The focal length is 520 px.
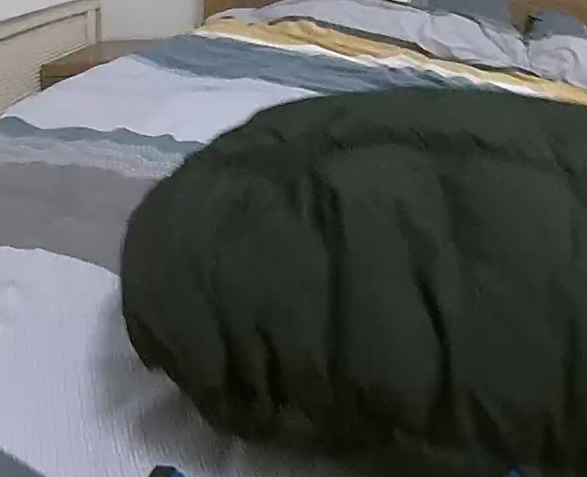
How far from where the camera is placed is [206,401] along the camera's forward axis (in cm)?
23.4

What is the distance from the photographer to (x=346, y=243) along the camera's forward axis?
8.96 inches

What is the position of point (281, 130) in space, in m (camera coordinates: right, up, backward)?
(-0.008, 0.071, -0.333)

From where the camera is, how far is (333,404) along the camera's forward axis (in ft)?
0.707

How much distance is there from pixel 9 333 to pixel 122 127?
15.73 inches

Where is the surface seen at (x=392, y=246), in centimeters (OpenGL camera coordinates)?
(4.3, -0.3, -22.5)

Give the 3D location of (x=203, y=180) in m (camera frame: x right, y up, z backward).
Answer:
(-0.050, 0.033, -0.282)

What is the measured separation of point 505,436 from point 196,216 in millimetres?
177

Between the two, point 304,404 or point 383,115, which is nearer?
point 304,404

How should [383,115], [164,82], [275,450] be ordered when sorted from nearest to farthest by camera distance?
[275,450] < [383,115] < [164,82]

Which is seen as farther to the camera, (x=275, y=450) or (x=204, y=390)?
(x=275, y=450)

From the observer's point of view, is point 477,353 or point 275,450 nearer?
point 477,353

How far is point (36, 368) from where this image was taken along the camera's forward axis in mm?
305

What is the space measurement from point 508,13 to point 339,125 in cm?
142.8

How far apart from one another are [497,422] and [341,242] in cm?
10.4

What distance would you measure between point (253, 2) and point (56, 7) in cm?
70.8

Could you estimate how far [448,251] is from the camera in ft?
0.724

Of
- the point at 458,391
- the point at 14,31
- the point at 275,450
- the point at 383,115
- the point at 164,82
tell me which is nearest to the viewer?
the point at 458,391

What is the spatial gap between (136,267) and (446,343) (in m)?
0.149

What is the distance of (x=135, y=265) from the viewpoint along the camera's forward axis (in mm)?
246

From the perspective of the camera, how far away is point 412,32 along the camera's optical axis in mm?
1298

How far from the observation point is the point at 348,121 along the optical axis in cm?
31.6

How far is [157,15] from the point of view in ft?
6.010
